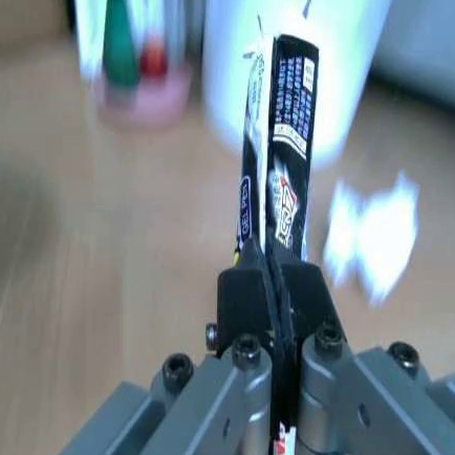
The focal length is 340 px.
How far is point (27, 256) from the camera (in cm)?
46.1
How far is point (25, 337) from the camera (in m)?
0.390
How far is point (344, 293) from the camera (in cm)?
49.2
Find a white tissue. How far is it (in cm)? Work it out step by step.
Pixel: (371, 231)
Edge pixels: (329, 229), (413, 242)
Apparent span = sqrt((413 - 329)^2 + (242 - 229)^2) = 85 px
True span ≈ 12.2 cm
Distance from the camera = focal length * true span / apparent span = 340 * 12.2 / 85 = 48.8 cm
